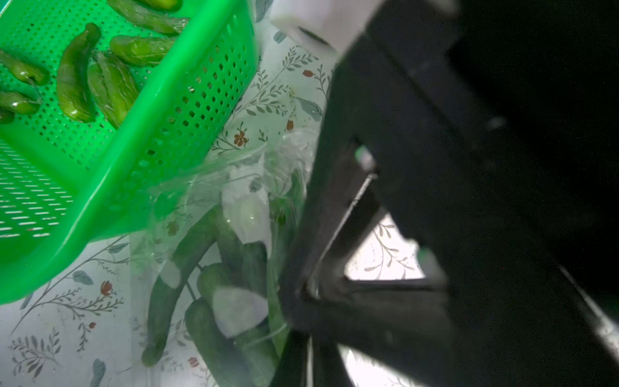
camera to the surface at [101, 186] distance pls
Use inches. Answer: 4.0 in
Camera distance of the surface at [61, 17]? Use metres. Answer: 0.240 m
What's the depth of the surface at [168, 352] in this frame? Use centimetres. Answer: 18.0 cm
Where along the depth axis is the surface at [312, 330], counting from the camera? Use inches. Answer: 2.9 in
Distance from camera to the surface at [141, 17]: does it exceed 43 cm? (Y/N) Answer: N
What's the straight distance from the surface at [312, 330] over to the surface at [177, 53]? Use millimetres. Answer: 130 mm
